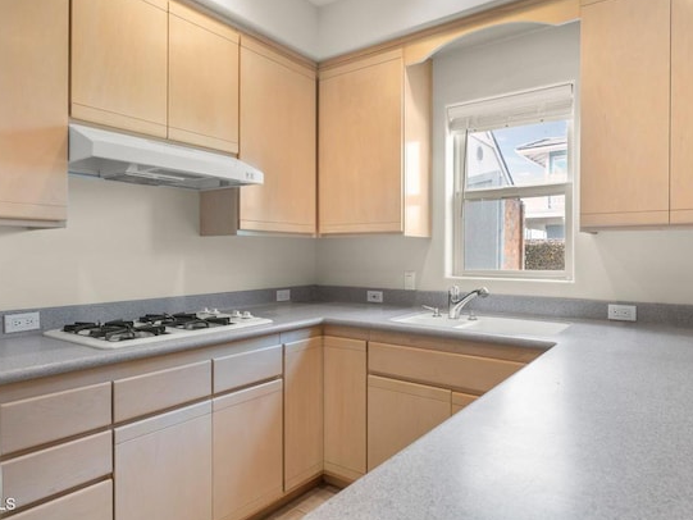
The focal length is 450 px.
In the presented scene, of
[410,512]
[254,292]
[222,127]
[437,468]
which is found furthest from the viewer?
[254,292]

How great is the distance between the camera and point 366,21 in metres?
2.64

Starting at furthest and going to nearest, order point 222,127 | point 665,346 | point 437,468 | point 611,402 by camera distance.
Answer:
point 222,127 → point 665,346 → point 611,402 → point 437,468

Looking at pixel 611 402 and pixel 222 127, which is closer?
pixel 611 402

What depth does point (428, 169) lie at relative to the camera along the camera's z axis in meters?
2.81

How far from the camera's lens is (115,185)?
2254 mm

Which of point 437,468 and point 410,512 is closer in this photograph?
point 410,512

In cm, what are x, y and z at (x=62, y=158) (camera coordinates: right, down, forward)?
(-109, -39, 178)

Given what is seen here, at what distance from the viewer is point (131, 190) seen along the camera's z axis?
2317mm

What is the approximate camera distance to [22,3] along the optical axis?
1669 mm

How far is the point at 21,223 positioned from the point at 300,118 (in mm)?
1581

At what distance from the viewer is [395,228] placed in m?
2.59

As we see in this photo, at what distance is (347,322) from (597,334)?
3.78 ft

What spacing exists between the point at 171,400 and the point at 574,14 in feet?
7.83

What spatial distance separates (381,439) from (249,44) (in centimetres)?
220

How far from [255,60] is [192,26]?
1.28ft

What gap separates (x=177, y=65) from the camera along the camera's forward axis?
214 centimetres

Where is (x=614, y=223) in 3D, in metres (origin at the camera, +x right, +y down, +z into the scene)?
(1.15, -0.16, 1.87)

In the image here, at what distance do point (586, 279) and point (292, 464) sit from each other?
69.3 inches

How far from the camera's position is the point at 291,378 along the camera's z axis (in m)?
2.24

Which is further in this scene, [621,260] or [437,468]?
[621,260]

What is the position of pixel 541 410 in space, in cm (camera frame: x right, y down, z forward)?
(43, 33, 96)

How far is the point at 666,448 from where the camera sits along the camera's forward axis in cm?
78
